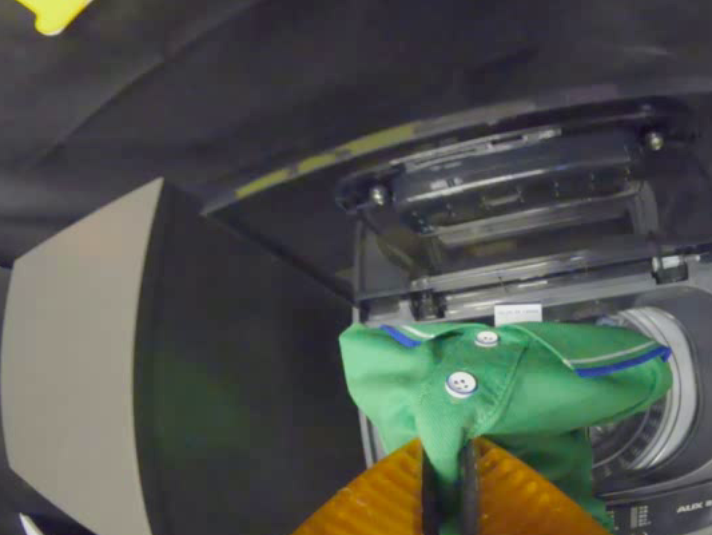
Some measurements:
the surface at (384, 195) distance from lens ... 26.5 cm
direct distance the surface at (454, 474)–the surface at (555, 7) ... 66.2 cm
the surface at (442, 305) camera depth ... 38.2 cm
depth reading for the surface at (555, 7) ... 46.4 cm
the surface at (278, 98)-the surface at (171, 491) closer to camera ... The surface at (171, 491)
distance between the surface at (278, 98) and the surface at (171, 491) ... 64.0 cm
